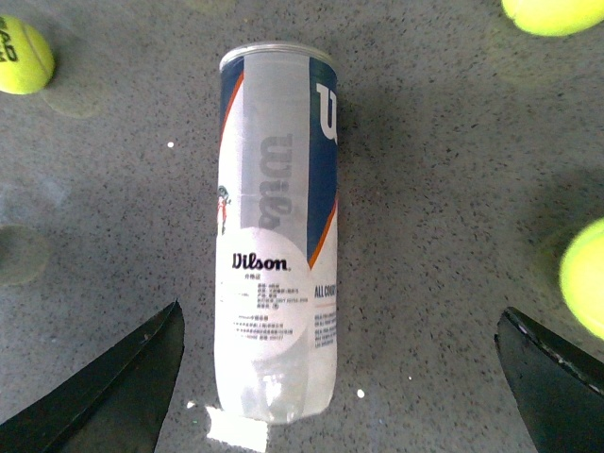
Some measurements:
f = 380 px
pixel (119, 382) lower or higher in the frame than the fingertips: lower
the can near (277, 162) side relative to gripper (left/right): left
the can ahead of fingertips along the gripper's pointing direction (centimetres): 11.9
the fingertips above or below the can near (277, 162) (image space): below
